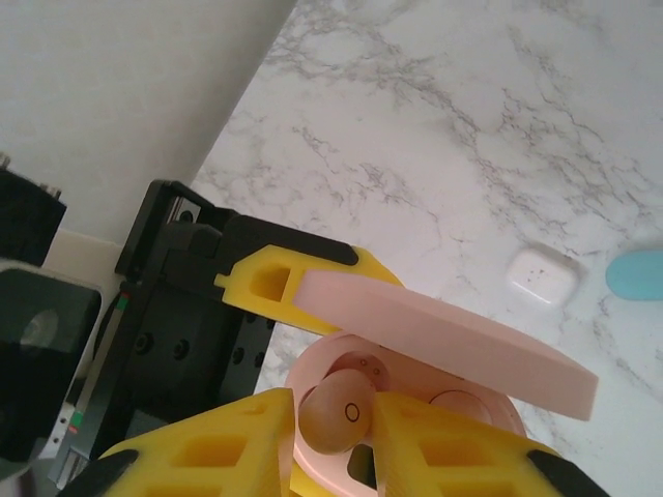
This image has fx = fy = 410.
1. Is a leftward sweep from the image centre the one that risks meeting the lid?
No
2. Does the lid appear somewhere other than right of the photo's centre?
No
